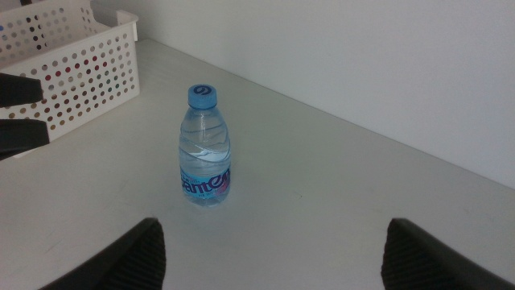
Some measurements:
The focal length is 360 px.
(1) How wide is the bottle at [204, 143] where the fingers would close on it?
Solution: It measures about 5.8 cm.
